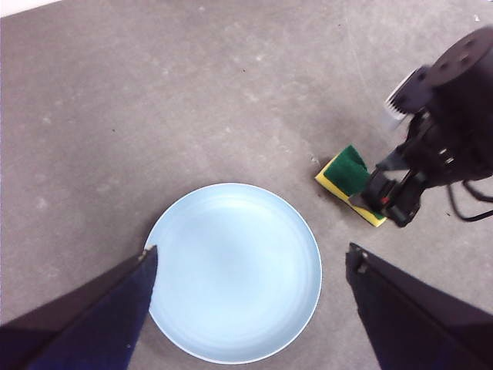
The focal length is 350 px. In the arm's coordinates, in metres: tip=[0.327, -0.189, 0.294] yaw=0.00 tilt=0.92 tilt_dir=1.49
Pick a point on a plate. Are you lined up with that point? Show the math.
Plate: at (236, 292)
Going straight down, the gripper lands at: (227, 351)
Offset right in the image ≈ 0.008 m
Offset up in the image ≈ 0.061 m
Image right, in the arm's axes = (cos(yaw), sin(yaw)) = (cos(0.00), sin(0.00)) = (1.000, 0.000)
Image up, in the arm's axes = (-sin(yaw), cos(yaw)) = (0.000, 1.000)
Move = offset right * image right + offset up * image up = 0.008 * (1.000, 0.000) + 0.061 * (0.000, 1.000) = (0.008, 0.061) m
Target = tip + move = (0.327, -0.189) + (0.008, 0.061) = (0.335, -0.128) m
Distance to move = sqrt(0.008^2 + 0.061^2) = 0.062 m
Lined up (within 0.02 m)? 0.062 >= 0.02, so no
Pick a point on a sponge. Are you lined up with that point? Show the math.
Sponge: at (344, 175)
Going straight down, the gripper lands at: (227, 351)
Offset right in the image ≈ 0.145 m
Offset up in the image ≈ 0.207 m
Image right, in the arm's axes = (cos(yaw), sin(yaw)) = (cos(0.00), sin(0.00)) = (1.000, 0.000)
Image up, in the arm's axes = (-sin(yaw), cos(yaw)) = (0.000, 1.000)
Move = offset right * image right + offset up * image up = 0.145 * (1.000, 0.000) + 0.207 * (0.000, 1.000) = (0.145, 0.207) m
Target = tip + move = (0.327, -0.189) + (0.145, 0.207) = (0.472, 0.018) m
Distance to move = sqrt(0.145^2 + 0.207^2) = 0.253 m
Lined up (within 0.02 m)? 0.253 >= 0.02, so no
